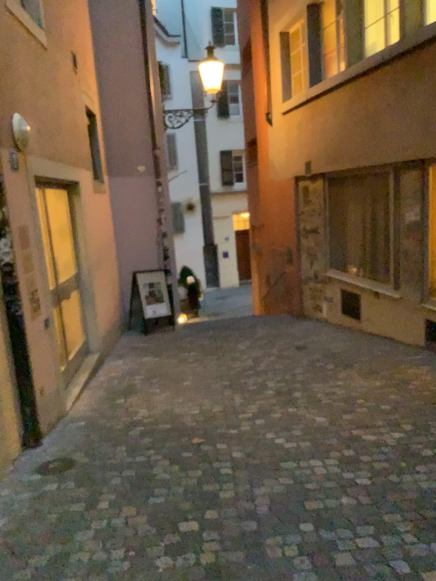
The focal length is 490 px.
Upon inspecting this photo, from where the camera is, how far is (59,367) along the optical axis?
452cm

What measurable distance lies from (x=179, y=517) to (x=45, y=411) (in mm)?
1925

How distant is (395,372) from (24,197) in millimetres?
3740

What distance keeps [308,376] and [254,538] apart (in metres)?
2.83

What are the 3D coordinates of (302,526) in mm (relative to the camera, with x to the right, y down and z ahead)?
(411, 1174, 2352)

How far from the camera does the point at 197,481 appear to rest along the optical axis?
2.89 metres

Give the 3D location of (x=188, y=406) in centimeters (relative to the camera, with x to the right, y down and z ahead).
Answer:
(-26, 110, 436)

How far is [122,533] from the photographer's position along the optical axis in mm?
2383

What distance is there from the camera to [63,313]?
4.86 metres

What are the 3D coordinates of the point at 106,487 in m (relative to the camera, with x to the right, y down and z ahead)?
(-0.65, 1.21, 2.88)

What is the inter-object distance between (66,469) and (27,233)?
1.84 metres

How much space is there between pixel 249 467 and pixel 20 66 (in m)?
3.57

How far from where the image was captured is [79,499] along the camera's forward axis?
2.75m

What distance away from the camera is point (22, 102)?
4.08 m

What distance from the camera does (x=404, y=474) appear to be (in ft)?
9.27

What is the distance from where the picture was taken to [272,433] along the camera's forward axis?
3.58 meters

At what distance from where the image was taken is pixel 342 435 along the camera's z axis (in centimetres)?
344

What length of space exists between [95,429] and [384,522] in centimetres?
238
